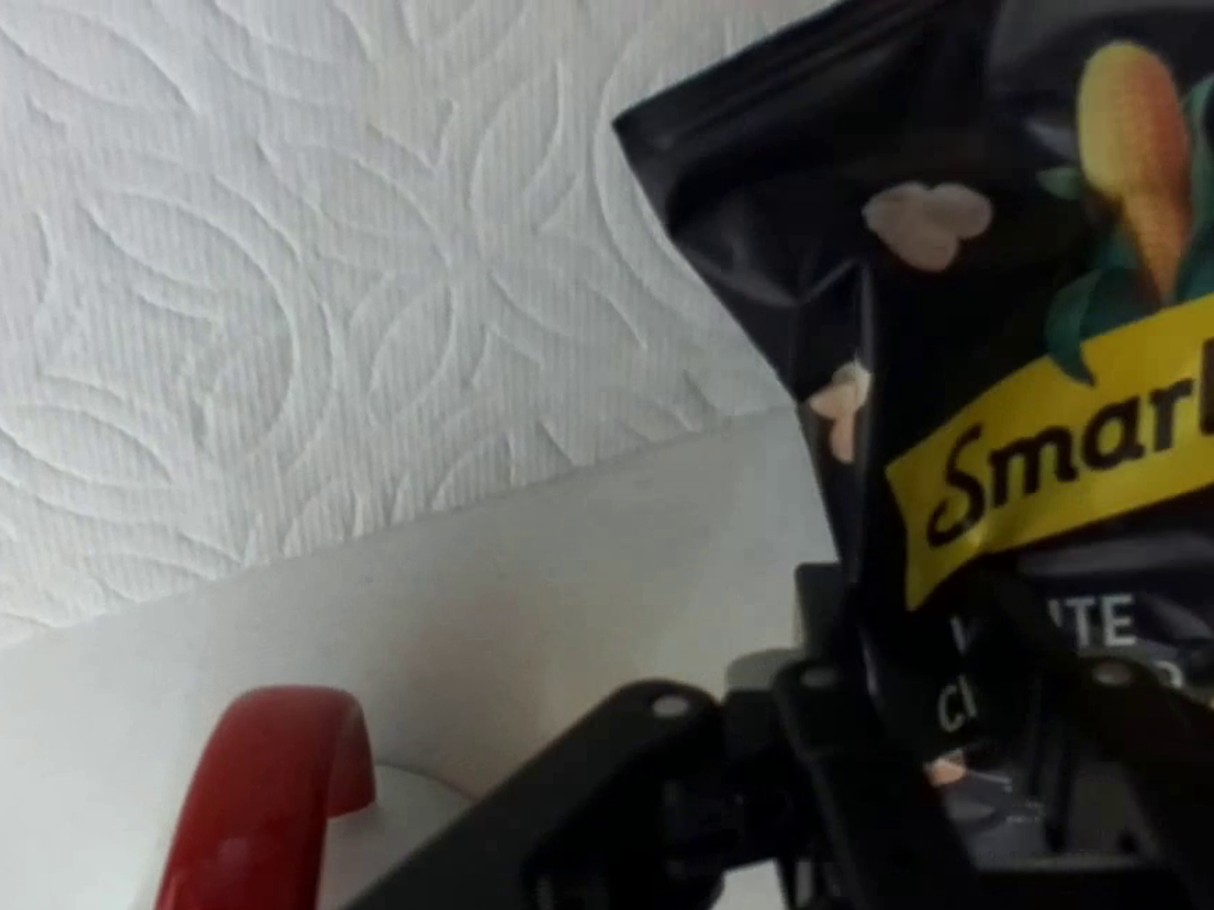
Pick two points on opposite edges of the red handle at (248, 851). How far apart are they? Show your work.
Real span ≈ 1.7 cm
Edge pixels: (175, 827), (323, 877)
Span in pixels = sqrt((323 - 175)^2 + (877 - 827)^2) = 156 px
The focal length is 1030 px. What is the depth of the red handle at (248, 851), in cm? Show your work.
Distance = focal length * real span / span in pixels = 1030 * 1.7 / 156 = 11.2 cm
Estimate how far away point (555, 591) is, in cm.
19.1
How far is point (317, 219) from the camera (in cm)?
15.9
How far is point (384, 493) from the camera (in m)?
0.18
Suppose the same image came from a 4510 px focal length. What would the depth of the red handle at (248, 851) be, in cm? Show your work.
Distance = focal length * real span / span in pixels = 4510 * 1.7 / 156 = 49.1 cm
